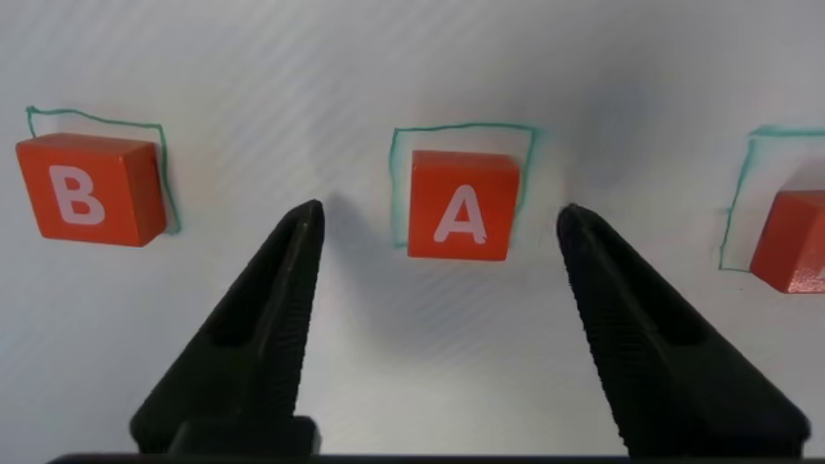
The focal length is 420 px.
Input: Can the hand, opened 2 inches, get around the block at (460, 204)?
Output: Yes.
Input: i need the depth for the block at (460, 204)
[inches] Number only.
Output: 4.6
